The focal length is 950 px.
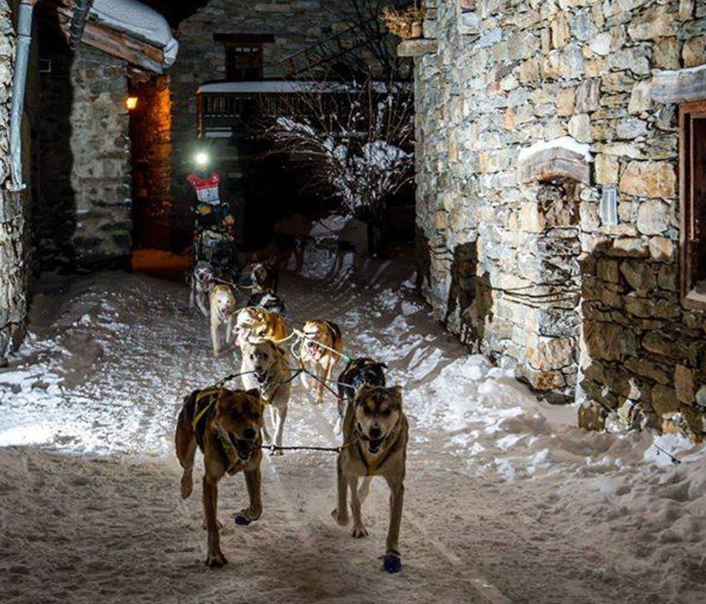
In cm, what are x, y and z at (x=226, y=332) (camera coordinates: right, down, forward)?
(-178, 42, 1332)

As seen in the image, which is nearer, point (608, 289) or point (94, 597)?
point (94, 597)

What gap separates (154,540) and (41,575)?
84 centimetres

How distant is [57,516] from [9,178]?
18.3 ft

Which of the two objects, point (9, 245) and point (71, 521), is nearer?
point (71, 521)

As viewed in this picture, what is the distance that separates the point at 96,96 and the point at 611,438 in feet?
40.6

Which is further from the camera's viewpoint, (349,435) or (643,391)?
(643,391)

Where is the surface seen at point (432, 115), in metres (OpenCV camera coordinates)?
(1.23, -2.88, 14.64)

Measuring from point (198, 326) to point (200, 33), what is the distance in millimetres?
14546

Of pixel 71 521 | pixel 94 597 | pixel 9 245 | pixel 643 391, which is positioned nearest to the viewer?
pixel 94 597

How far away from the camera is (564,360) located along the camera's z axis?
975 centimetres

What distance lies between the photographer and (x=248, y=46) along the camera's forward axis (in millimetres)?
27377

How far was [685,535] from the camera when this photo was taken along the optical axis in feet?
19.0

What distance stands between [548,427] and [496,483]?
1.58 meters

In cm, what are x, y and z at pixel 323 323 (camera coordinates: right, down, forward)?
(-32, 24, 1023)

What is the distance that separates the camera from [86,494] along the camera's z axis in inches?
282

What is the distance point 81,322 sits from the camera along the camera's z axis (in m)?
13.7

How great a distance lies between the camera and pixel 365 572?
18.4ft

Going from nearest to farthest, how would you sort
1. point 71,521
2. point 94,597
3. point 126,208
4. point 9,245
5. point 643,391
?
point 94,597 < point 71,521 < point 643,391 < point 9,245 < point 126,208

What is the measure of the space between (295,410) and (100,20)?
28.9 feet

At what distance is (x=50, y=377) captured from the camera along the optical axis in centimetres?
1085

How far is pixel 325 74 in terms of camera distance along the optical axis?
25.8 meters

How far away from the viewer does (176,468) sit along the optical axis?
25.8 feet
